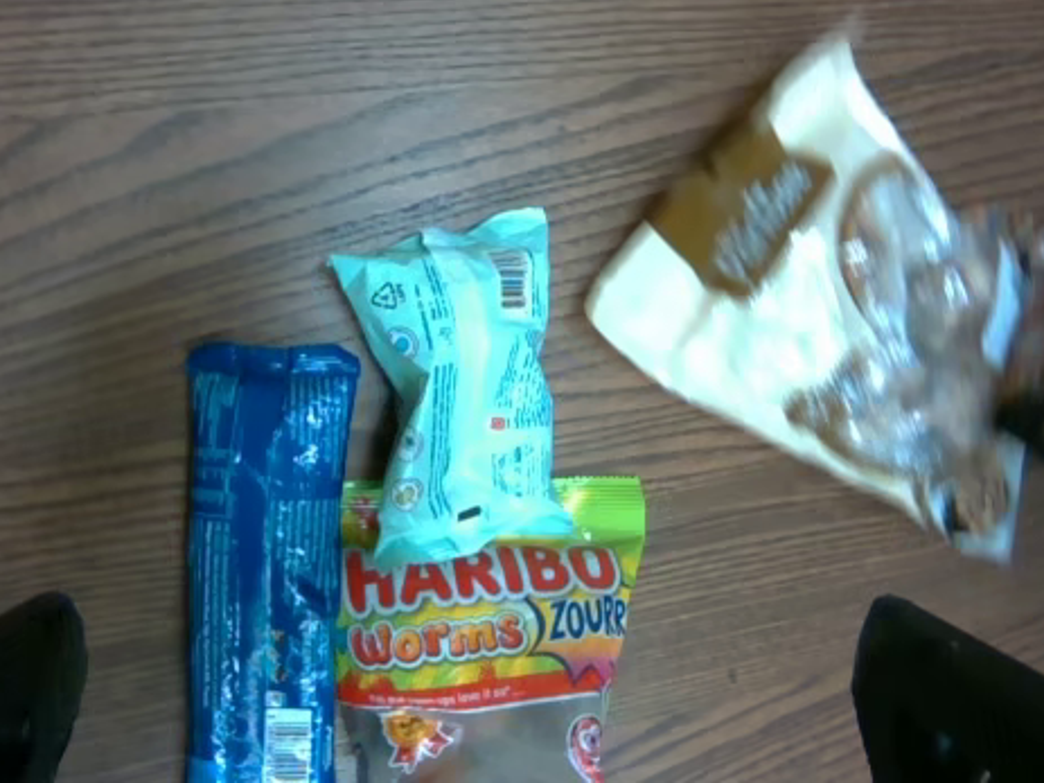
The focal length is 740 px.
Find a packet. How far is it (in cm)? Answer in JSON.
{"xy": [483, 635], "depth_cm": 26.5}
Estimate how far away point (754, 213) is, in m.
0.299
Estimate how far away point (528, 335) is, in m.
0.270
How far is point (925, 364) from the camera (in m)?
0.322
